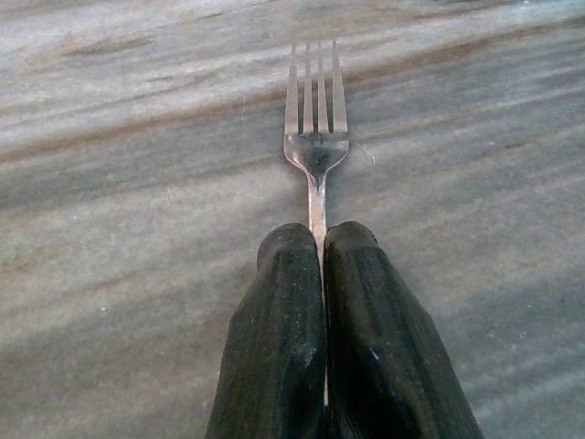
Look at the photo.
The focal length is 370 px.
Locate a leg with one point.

I don't see any leg in this image.

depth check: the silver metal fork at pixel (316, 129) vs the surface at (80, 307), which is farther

The silver metal fork at pixel (316, 129) is deeper.

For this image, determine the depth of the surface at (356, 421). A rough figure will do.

Around 7 cm.

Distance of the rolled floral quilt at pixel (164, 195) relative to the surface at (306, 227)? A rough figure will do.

I can't spot any rolled floral quilt.

